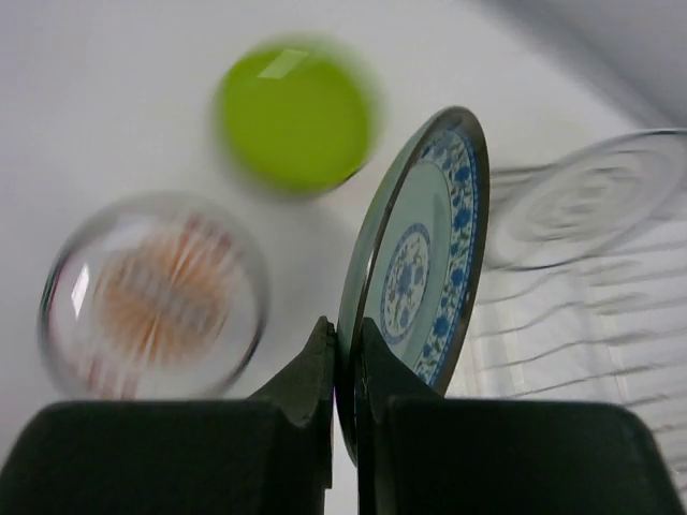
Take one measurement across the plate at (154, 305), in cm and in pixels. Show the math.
Actual size: about 19.5 cm
Edges: (43, 296), (267, 296)
Size in the image = 267 - 43 = 224 px
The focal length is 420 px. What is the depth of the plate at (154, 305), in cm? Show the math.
Distance = focal length * actual size / size in the image = 420 * 19.5 / 224 = 36.6 cm
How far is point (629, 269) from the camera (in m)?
0.46
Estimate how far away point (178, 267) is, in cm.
37.9
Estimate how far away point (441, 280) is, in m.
0.21
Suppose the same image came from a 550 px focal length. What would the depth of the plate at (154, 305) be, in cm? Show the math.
Distance = focal length * actual size / size in the image = 550 * 19.5 / 224 = 47.9 cm
